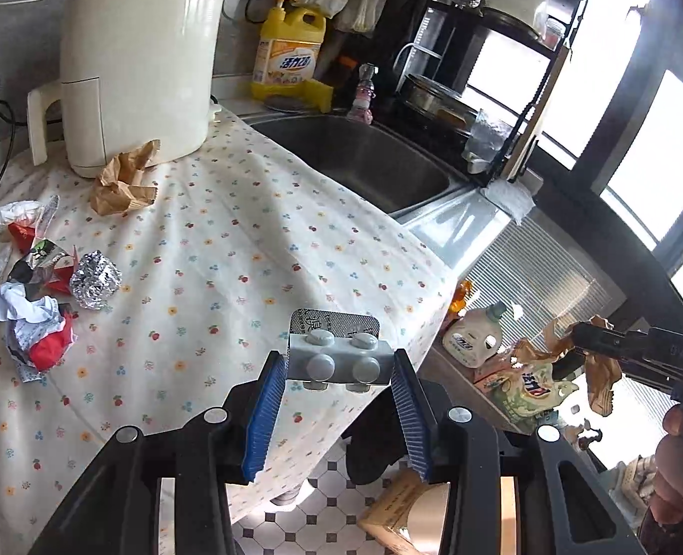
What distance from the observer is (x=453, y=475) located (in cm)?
6.2

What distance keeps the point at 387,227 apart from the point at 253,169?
0.169 m

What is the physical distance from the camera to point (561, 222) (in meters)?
0.633

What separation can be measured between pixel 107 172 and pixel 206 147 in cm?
15.6

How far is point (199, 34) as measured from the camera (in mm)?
234

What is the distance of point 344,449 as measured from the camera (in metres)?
1.013

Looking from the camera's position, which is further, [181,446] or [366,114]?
[366,114]

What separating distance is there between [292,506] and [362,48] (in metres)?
1.368

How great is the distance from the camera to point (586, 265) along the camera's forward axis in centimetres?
62.8

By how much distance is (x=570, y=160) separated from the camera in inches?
22.67

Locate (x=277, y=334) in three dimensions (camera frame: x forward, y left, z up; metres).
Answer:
(0.220, 0.047, -0.042)

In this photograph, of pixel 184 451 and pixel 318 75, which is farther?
pixel 318 75

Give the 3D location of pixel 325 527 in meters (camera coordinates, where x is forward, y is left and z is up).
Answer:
(0.794, 0.049, -0.853)

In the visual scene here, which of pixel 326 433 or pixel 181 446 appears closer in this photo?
pixel 181 446

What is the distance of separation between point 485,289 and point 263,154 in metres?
0.787

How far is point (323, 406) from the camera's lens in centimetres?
19.9

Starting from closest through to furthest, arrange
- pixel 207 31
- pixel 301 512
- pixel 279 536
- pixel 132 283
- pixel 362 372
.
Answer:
pixel 362 372 → pixel 132 283 → pixel 207 31 → pixel 279 536 → pixel 301 512

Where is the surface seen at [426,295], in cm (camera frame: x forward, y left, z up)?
(29.3, -8.3, -1.7)

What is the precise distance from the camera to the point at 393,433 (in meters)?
1.080

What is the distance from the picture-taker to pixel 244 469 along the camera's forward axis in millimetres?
63

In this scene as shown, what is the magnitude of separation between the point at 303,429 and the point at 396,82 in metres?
0.686

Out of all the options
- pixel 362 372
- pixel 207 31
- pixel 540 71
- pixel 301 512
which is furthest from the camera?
pixel 301 512

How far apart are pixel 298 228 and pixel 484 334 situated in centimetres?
76.6
